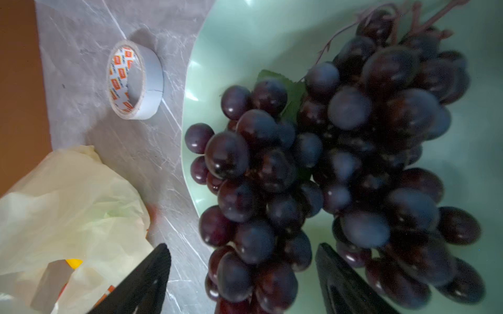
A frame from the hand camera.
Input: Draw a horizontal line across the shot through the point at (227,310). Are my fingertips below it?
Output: No
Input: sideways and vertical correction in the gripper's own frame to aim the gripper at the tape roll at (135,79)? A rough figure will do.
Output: 157 millimeters to the left, 61 millimeters up
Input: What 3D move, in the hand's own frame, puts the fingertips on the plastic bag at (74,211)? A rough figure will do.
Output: 178 millimeters to the left, 48 millimeters down, 80 millimeters forward
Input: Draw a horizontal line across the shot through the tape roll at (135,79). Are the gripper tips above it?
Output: No
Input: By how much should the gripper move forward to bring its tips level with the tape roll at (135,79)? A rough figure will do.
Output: Around 215 millimeters
